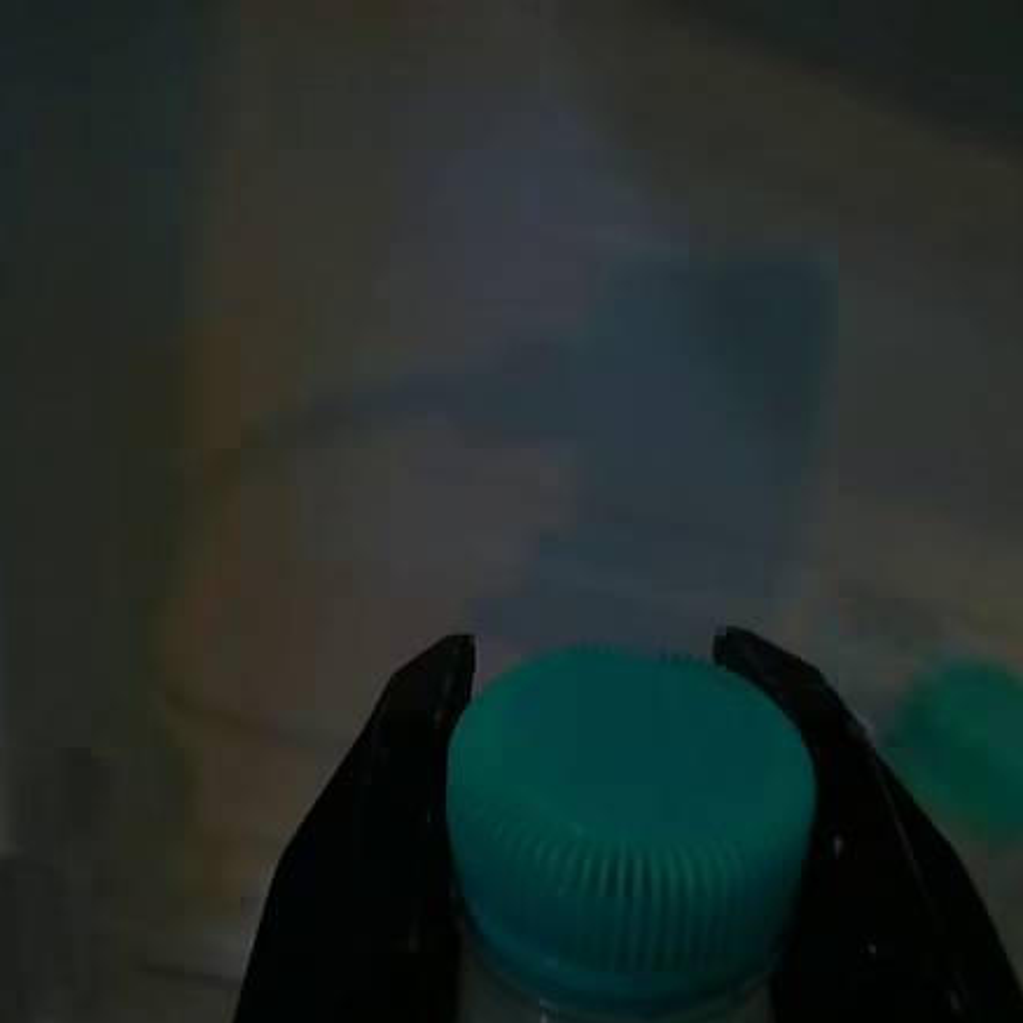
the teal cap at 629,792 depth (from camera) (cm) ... 7
